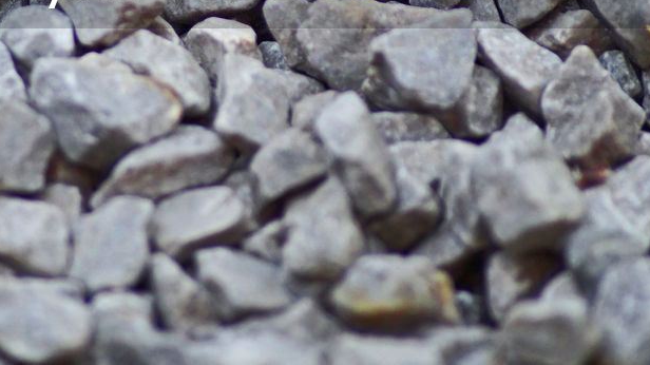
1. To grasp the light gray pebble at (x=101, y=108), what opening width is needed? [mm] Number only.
19
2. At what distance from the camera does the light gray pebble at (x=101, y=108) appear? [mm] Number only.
240
